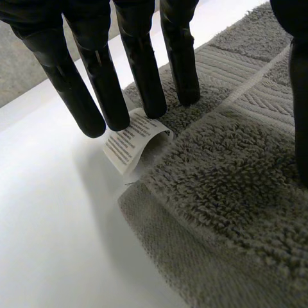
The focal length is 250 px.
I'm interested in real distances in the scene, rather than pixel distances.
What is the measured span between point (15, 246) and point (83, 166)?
0.07m

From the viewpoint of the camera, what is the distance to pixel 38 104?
38.4 cm

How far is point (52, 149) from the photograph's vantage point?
0.23 meters

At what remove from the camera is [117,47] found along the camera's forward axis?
1.391ft

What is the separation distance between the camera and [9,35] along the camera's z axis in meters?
0.44

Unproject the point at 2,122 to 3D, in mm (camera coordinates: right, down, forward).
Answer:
(-226, -48, 396)

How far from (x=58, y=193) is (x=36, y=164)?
0.203 ft

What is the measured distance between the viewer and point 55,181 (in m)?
0.19

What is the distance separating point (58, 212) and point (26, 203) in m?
0.04

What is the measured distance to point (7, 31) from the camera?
435 millimetres

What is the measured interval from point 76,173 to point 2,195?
0.07m

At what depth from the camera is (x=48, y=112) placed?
0.991ft

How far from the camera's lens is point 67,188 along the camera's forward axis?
0.586ft

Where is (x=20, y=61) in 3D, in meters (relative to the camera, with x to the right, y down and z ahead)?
(-0.232, -0.162, 0.458)

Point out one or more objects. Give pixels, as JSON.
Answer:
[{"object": "white label", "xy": [133, 139]}]
